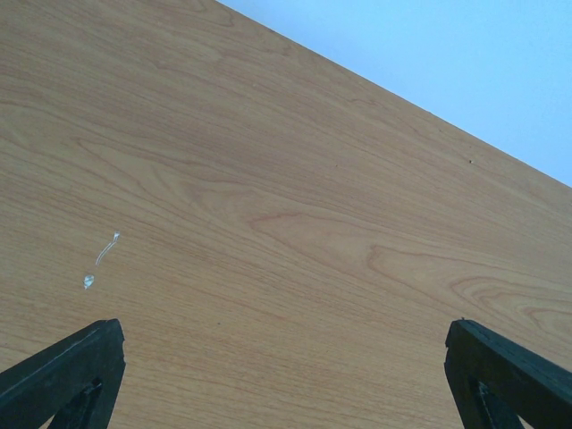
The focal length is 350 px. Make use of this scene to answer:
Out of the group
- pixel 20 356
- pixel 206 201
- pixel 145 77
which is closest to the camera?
pixel 20 356

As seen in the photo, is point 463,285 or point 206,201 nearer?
point 206,201

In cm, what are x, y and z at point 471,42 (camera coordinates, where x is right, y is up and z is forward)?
(18.3, 16.9, 33.5)

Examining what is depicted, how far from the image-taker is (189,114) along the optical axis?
0.942 feet

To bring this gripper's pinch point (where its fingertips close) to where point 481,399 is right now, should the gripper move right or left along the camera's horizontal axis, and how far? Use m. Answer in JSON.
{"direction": "right", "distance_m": 0.046}

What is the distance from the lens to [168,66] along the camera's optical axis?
297mm

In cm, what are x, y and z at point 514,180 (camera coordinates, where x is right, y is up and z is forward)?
(28.0, 4.3, 41.8)

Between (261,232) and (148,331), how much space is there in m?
0.105

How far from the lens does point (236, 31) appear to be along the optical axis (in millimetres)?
341

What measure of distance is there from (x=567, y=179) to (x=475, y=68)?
0.223 metres

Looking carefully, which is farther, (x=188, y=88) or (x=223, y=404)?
(x=188, y=88)

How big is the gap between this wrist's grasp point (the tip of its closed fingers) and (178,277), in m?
0.159

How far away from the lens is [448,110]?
402 mm

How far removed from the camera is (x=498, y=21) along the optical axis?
0.314 metres

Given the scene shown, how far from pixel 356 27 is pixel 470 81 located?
13.6cm

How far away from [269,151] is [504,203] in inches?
11.14

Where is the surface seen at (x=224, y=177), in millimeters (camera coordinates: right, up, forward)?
(-46, 31, 278)

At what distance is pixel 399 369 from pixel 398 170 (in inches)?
7.33

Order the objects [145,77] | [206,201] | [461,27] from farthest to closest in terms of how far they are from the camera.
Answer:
[461,27], [145,77], [206,201]

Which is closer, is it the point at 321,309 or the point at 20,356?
the point at 20,356

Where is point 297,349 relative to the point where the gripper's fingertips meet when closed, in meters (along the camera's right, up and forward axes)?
(0.010, -0.060, 0.153)

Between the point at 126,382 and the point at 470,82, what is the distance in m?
0.413

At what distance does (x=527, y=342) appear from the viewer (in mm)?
330

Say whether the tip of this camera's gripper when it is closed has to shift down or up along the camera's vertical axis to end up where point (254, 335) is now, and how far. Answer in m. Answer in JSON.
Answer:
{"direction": "down", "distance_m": 0.048}

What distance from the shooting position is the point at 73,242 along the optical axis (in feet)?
0.727

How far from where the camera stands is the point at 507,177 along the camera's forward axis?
0.415m

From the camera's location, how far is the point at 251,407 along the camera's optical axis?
0.733ft
